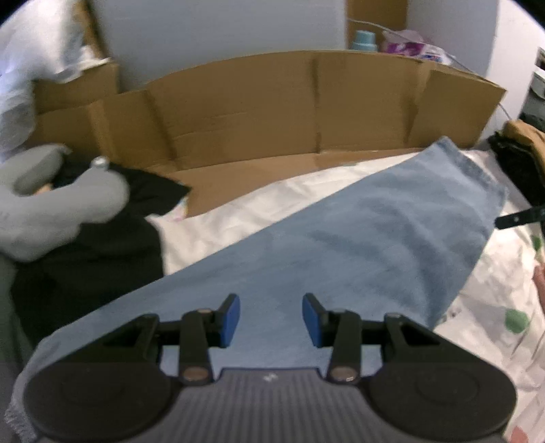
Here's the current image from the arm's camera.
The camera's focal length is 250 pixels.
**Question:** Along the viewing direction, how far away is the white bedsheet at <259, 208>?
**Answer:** about 39.3 cm

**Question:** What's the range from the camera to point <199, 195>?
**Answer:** about 46.1 cm

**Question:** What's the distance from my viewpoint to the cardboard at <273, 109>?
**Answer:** about 44.3 cm

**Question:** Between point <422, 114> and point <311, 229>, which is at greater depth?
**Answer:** point <422, 114>

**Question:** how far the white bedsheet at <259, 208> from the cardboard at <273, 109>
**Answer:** about 20.3 cm

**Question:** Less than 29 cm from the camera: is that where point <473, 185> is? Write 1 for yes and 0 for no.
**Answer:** 0

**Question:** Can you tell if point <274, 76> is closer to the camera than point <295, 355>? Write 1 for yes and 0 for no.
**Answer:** 0

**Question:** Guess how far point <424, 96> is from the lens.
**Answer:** about 37.7 cm

